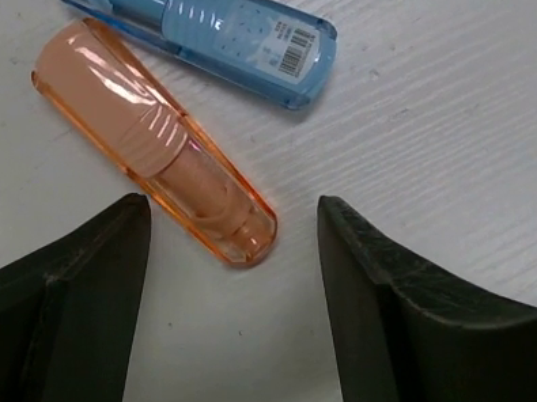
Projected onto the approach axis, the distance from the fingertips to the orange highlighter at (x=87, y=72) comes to 0.03m.
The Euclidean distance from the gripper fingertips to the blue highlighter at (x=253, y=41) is 0.05m.
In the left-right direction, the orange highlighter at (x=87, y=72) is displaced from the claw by 0.04m to the left.
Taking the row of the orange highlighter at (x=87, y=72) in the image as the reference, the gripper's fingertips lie below it.
